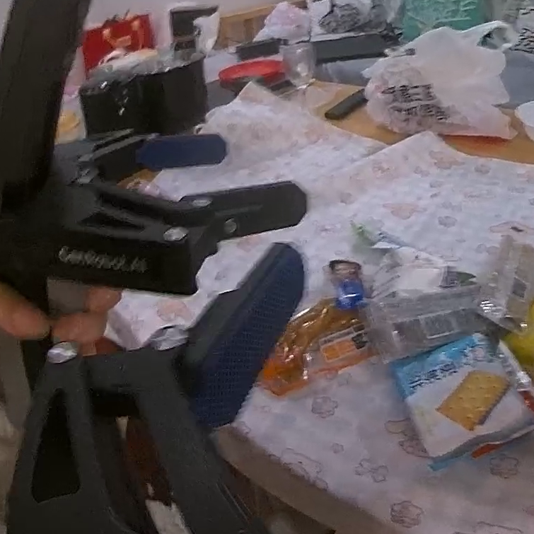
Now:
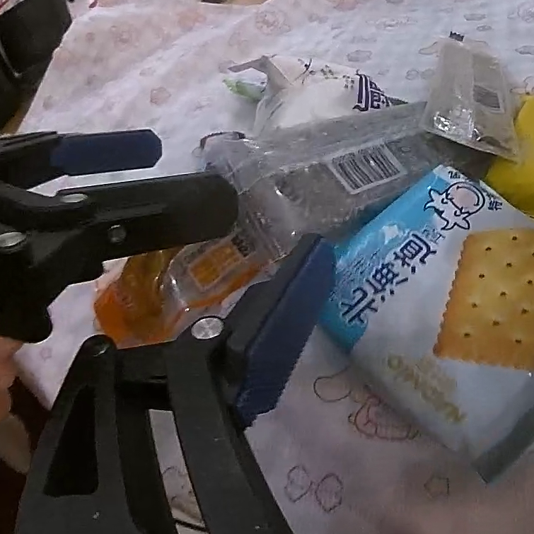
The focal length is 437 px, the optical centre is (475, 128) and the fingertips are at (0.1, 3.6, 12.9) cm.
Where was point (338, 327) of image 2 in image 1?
[403, 388]
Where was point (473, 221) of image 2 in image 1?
[478, 364]
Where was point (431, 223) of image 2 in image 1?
[461, 359]
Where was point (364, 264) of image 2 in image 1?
[424, 367]
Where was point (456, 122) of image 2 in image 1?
[494, 305]
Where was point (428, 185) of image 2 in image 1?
[466, 341]
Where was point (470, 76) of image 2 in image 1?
[513, 270]
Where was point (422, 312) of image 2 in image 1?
[439, 393]
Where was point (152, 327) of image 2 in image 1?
[294, 377]
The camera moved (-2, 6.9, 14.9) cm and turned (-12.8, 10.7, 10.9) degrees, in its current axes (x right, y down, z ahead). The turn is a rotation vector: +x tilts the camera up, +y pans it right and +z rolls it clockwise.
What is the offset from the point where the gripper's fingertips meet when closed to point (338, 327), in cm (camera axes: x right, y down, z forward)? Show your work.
In image 1: (403, 388)
Lens distortion: too large to triangulate
Depth ≈ 11.3 cm
Right of the camera ≈ -4.0 cm
Down from the camera ≈ 5.8 cm
Offset = (right, down, depth) - fingertips = (-4.0, 5.8, 11.3) - (0.1, 3.6, 12.9) = (-4.1, 2.2, -1.6) cm
Between the fingers? maybe
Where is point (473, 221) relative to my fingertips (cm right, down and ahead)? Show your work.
In image 1: (478, 364)
Lens distortion: too large to triangulate
Depth ≈ 12.8 cm
Right of the camera = (x - centre x) × depth / focal length = (473 - 475) × 12.8 / 437 = -0.1 cm
Down from the camera = (y - centre y) × depth / focal length = (221 - 128) × 12.8 / 437 = 2.7 cm
Offset = (right, down, depth) - fingertips = (-0.1, 2.7, 12.8) - (0.1, 3.6, 12.9) = (-0.2, -0.9, -0.1) cm
Between the fingers? yes
